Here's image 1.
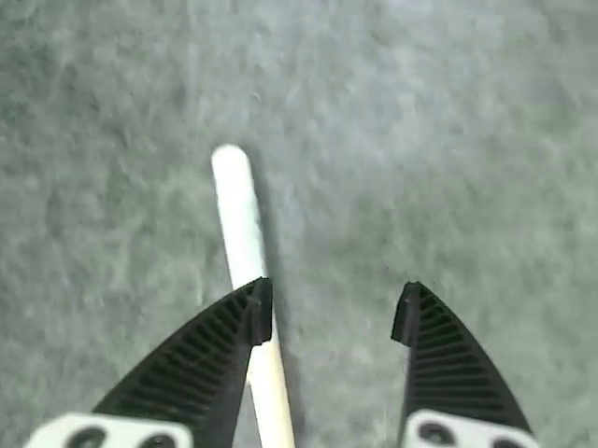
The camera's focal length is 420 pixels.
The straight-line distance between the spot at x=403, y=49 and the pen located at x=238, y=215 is 7.1 centimeters.
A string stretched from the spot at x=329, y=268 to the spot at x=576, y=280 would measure 8.7 centimeters.
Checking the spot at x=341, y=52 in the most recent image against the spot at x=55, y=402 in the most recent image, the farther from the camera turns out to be the spot at x=55, y=402 in the most recent image.
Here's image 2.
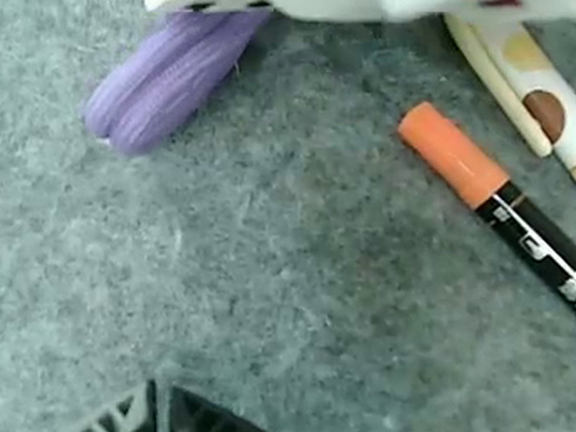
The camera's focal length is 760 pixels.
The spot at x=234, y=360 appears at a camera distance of 15.5 centimeters.
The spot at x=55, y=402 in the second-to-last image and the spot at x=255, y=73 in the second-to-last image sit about 14.1 centimeters from each other.
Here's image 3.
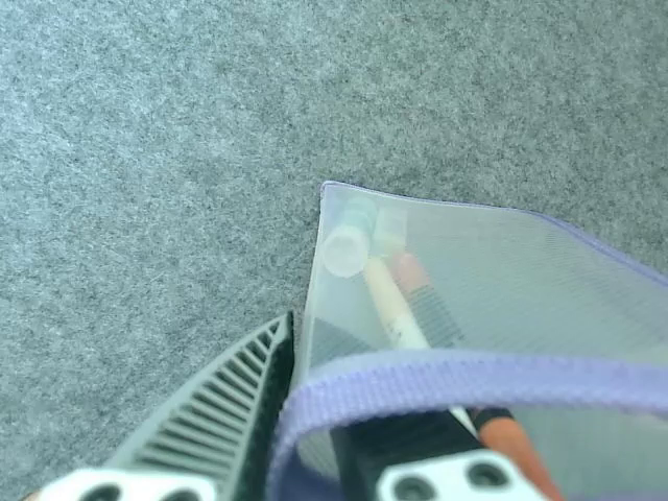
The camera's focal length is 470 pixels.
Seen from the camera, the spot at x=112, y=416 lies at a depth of 24.7 centimeters.
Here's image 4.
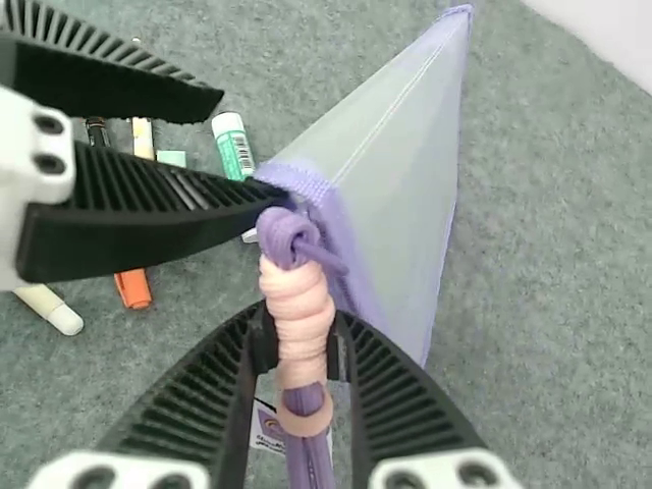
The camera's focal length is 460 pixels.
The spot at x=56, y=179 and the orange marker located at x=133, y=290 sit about 17.3 centimeters from each other.
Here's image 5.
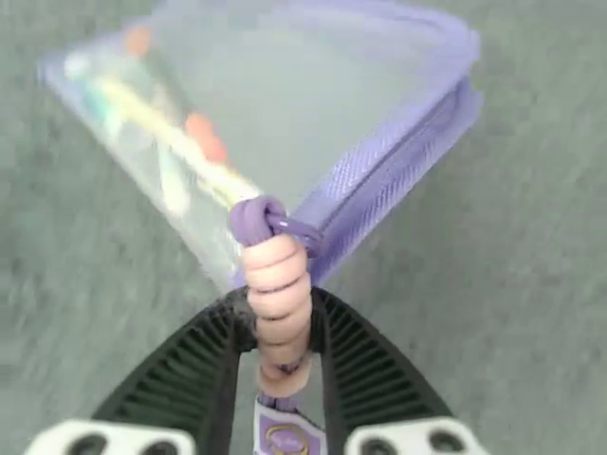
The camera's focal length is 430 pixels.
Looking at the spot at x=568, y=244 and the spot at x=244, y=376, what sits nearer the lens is the spot at x=244, y=376.
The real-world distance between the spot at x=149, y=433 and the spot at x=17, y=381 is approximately 22.5 centimeters.
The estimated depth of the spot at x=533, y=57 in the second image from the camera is 18.4 centimeters.
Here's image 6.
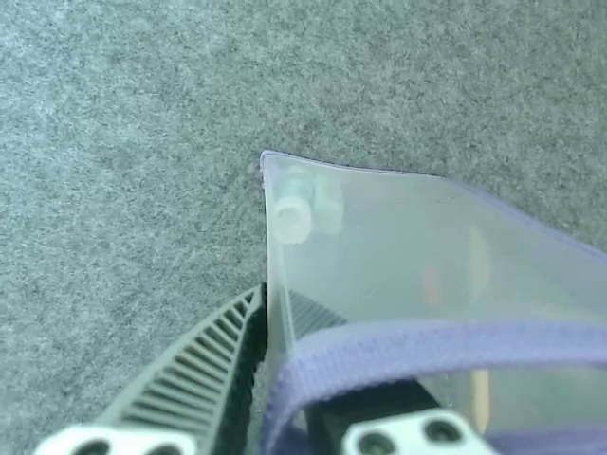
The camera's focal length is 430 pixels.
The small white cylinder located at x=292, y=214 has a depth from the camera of 25.7 centimeters.
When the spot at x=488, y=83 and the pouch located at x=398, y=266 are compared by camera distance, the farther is the spot at x=488, y=83.
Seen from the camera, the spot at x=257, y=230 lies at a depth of 27.2 centimeters.
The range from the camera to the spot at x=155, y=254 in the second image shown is 16.0 centimeters.
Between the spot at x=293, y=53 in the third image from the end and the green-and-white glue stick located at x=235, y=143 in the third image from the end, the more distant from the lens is the spot at x=293, y=53 in the third image from the end.
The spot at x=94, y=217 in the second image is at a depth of 16.0 centimeters.
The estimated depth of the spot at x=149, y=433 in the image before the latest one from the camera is 7.2 centimeters.
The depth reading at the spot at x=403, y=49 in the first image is 12.8 centimeters.
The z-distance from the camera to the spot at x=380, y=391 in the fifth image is 8.8 centimeters.
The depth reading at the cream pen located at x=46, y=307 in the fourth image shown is 24.0 centimeters.
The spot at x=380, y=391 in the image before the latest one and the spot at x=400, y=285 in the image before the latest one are 20.2 centimeters apart.
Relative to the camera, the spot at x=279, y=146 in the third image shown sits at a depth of 27.4 centimeters.
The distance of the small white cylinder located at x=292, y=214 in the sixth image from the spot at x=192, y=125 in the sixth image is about 8.5 centimeters.
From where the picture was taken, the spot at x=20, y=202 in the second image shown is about 15.8 centimeters away.
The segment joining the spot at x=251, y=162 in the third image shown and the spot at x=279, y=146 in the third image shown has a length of 1.9 centimeters.
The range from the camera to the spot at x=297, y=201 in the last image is 25.8 centimeters.
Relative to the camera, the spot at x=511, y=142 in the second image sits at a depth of 18.5 centimeters.
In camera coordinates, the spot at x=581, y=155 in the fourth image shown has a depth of 39.7 centimeters.
